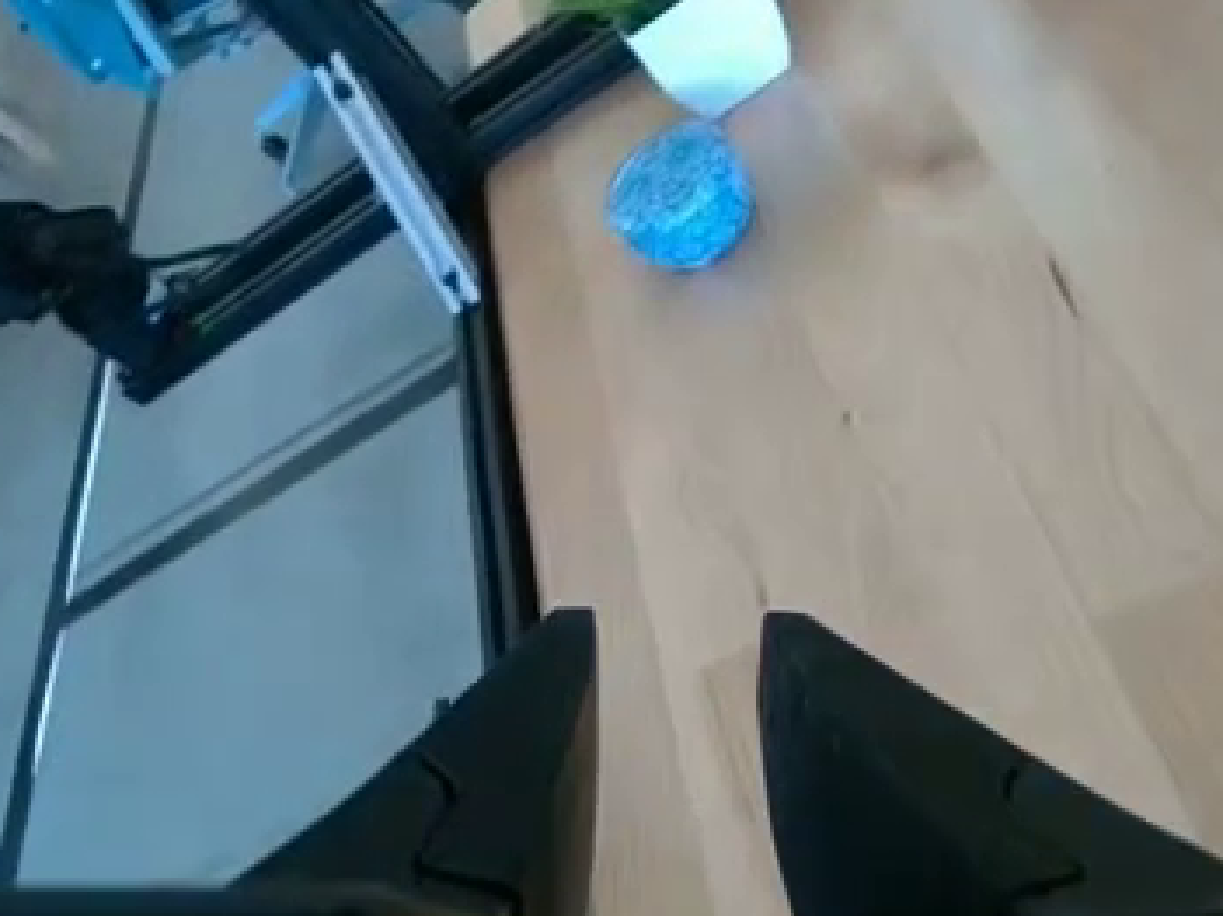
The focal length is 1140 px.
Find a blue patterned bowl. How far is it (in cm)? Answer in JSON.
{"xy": [677, 200], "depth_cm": 48.6}
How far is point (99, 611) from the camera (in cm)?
234.1
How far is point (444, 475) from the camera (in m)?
1.923
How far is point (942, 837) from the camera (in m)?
0.067
